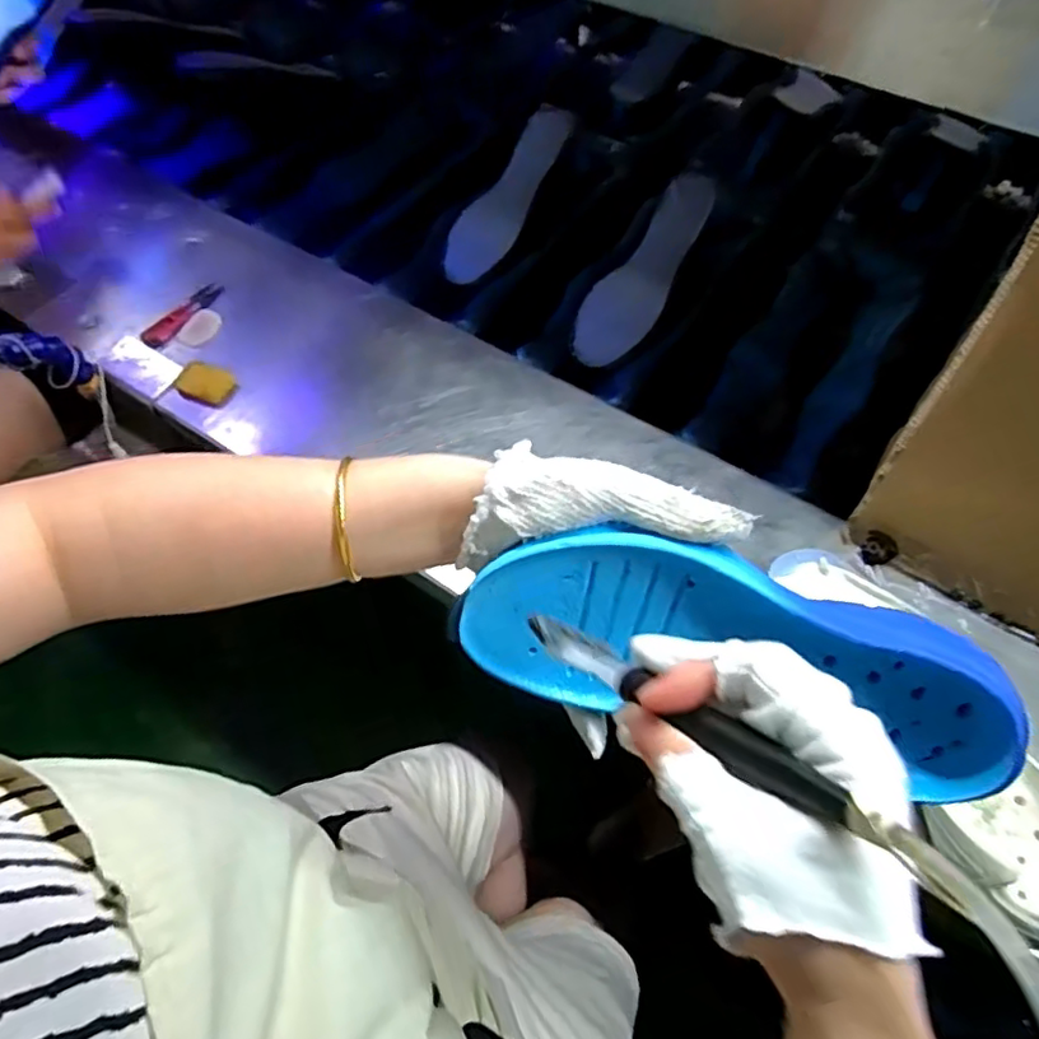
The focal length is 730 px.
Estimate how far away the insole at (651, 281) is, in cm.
77.5
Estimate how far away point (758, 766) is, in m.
0.249
